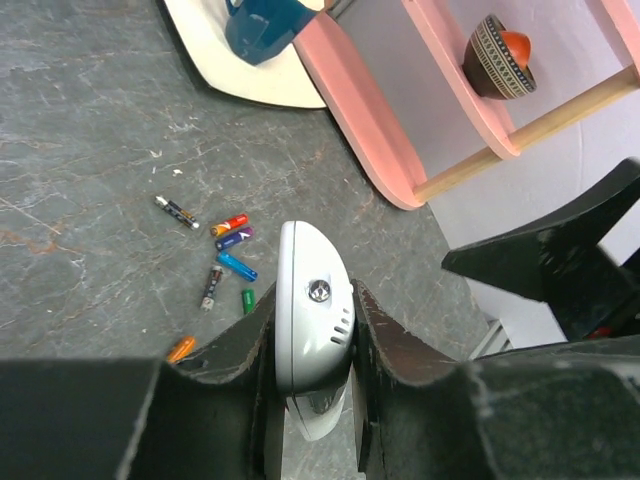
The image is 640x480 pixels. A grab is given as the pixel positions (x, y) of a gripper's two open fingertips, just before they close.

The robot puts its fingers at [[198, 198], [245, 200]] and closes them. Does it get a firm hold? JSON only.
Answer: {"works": false, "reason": "misses"}

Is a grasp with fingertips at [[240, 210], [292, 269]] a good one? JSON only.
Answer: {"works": false, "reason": "slips"}

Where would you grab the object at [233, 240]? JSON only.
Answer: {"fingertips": [[206, 238], [254, 239]]}

